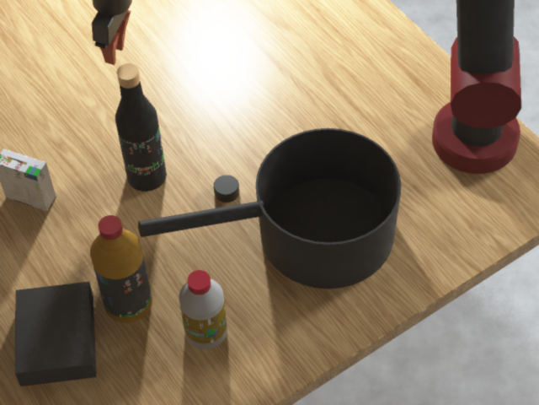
quick q: the bottle at 139,133 under 3 metres from the cam? (Y/N)
Y

quick q: the pot at 316,206 under 0.96 metres from the cam? (Y/N)
N

quick q: the box at 26,180 under 4 metres from the cam? (Y/N)
Y

